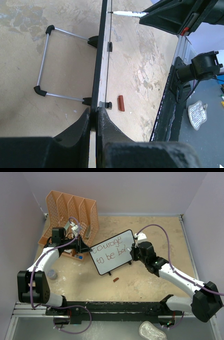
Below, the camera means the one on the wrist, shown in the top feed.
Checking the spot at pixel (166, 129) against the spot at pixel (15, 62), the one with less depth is the spot at pixel (15, 62).
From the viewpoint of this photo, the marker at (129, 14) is 12 inches away.
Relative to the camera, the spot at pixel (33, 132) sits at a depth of 10 inches.
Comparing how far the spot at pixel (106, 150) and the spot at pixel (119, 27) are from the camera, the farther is the spot at pixel (119, 27).
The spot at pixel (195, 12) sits 10 inches from the camera.
